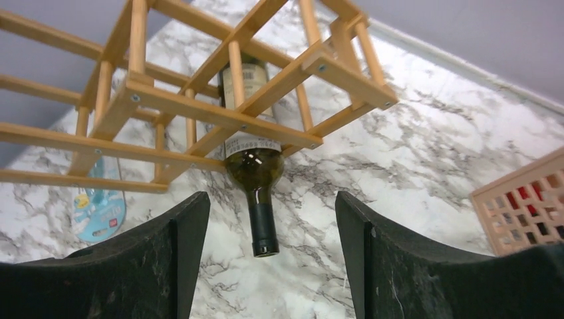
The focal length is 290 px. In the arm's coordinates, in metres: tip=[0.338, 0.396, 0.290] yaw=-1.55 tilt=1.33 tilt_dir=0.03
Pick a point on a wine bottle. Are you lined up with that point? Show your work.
Wine bottle: at (255, 173)
Where the gripper would land if it went straight down: (289, 262)
Error right in the image ≈ -0.035 m
Error up in the image ≈ 0.088 m
Image right, in the arm's axes = (cos(yaw), sin(yaw)) = (cos(-1.55), sin(-1.55)) = (0.021, -1.000)
Image up, in the arm's axes = (-sin(yaw), cos(yaw)) = (1.000, 0.021)
Move = error right × image right + error up × image up = -0.035 × (0.021, -1.000) + 0.088 × (1.000, 0.021) = (0.087, 0.037) m
Goal = tip + move = (0.338, 0.396) + (0.087, 0.037) = (0.425, 0.433) m
Length of the move = √(0.087² + 0.037²) = 0.095 m
Lined up (within 0.02 m)? 0.095 ≥ 0.02, so no
